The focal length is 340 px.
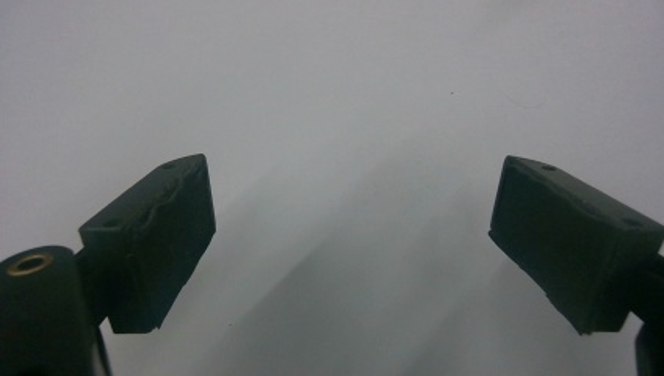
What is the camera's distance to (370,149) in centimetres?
14.4

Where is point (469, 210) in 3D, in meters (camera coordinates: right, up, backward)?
(0.050, -0.008, -0.124)

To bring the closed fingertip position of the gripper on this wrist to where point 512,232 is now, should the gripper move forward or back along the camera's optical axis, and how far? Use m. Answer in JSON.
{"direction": "back", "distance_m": 0.019}

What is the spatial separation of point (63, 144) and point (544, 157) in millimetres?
225

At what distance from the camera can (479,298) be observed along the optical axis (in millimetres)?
108

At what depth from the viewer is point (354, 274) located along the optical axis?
0.385 feet

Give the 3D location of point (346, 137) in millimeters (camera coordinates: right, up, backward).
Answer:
(6, 22, -149)

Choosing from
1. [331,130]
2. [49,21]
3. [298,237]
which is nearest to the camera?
[298,237]

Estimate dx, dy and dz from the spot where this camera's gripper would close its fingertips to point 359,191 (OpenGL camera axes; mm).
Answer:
(6, -6, -26)

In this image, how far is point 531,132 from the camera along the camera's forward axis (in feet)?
0.449

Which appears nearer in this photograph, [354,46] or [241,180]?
[241,180]

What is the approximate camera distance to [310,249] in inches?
4.92

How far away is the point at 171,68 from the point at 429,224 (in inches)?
6.59

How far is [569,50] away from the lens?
156 mm

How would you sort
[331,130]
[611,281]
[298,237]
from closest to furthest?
[611,281] → [298,237] → [331,130]

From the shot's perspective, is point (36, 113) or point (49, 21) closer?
point (36, 113)

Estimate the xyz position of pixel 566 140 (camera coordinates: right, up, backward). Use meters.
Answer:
(0.092, 0.019, -0.132)

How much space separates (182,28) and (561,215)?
0.227 meters

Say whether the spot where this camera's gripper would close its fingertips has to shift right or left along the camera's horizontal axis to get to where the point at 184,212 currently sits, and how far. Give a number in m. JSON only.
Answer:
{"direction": "left", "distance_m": 0.040}

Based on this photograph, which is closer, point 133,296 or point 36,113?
point 133,296

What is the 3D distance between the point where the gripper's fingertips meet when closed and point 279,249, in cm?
4.2

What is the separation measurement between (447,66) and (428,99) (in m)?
0.023

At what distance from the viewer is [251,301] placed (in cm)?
11.9

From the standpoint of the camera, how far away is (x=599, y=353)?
3.80 inches

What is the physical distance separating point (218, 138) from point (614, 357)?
6.47 inches

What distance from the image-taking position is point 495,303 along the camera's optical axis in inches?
4.21

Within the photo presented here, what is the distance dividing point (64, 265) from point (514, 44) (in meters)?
0.189
